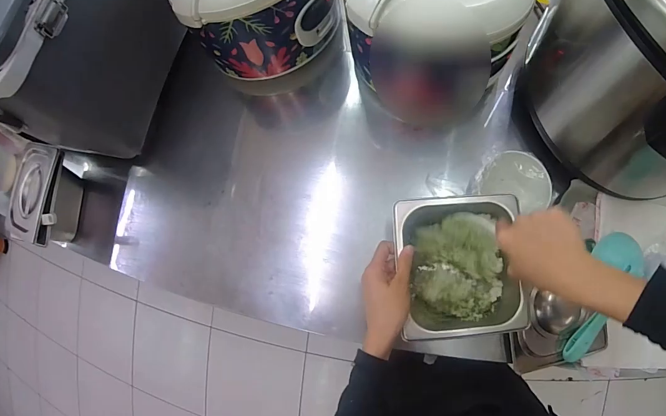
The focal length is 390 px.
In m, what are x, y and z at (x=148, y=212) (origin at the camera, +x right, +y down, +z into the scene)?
(-0.322, 0.010, 0.609)

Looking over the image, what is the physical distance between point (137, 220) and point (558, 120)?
0.696 meters

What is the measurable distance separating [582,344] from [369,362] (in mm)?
297

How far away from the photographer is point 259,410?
4.201 ft

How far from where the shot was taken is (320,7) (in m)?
0.507

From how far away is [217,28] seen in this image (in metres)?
0.470

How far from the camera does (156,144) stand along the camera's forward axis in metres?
0.632

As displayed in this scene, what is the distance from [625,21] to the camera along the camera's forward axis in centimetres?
24.1

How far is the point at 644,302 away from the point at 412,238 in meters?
0.305

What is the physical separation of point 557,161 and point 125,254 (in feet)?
2.394

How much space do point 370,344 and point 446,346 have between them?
0.156 metres

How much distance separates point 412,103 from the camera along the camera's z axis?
563 millimetres

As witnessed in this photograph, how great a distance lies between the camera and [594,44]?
1.180 ft

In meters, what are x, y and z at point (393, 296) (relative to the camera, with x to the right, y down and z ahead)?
(0.063, 0.096, 0.407)

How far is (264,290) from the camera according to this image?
554 mm

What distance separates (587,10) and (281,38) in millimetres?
408

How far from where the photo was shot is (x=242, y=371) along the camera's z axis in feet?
4.260

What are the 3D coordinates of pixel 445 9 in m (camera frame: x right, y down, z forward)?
(0.122, -0.235, 0.394)
